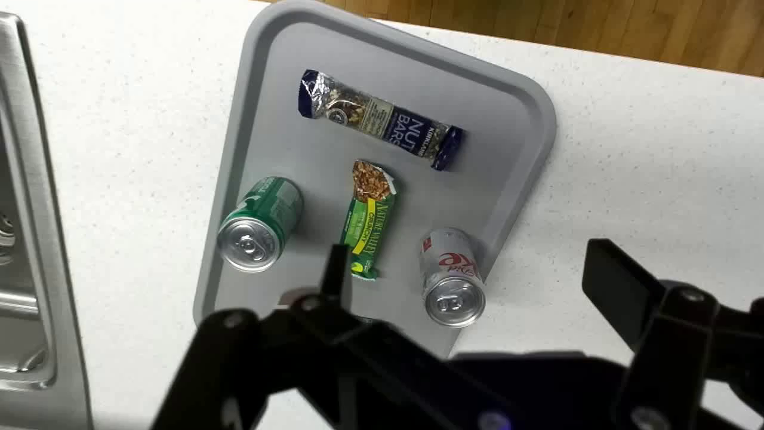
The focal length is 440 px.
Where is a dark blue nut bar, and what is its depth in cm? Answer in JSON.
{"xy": [332, 100], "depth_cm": 41.2}
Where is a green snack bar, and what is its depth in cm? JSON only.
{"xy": [372, 202], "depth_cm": 44.3}
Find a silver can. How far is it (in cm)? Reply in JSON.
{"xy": [455, 297], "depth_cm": 38.7}
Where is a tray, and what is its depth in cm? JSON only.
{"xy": [306, 34], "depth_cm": 40.6}
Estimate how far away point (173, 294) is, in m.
0.526
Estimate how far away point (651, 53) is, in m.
1.267
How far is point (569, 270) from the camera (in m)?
0.493
